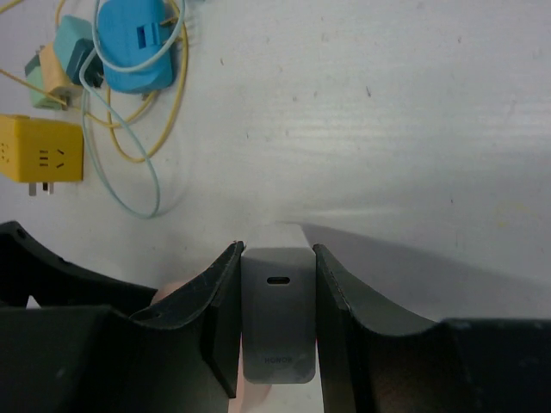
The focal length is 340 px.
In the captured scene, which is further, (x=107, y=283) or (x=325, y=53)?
(x=107, y=283)

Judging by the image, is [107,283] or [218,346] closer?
[218,346]

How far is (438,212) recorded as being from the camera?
152 millimetres

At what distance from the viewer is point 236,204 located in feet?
0.746

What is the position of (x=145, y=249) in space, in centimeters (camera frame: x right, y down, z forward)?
(-12.2, 3.3, 30.0)

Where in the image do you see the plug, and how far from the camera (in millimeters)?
[275, 330], 132 millimeters

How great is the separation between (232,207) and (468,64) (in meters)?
0.155

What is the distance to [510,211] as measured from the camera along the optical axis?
13.5 cm

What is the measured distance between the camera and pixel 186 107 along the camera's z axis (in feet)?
0.813

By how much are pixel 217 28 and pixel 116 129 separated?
0.483ft

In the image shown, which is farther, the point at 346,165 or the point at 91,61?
the point at 91,61

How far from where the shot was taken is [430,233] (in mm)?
155

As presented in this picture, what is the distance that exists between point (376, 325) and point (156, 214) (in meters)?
0.253

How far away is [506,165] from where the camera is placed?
0.134m

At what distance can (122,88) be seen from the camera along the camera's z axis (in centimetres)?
25.0

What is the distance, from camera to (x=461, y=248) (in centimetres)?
14.8

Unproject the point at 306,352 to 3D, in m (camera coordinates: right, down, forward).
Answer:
(0.009, 0.056, 0.133)

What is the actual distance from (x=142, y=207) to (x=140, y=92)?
3.82 inches
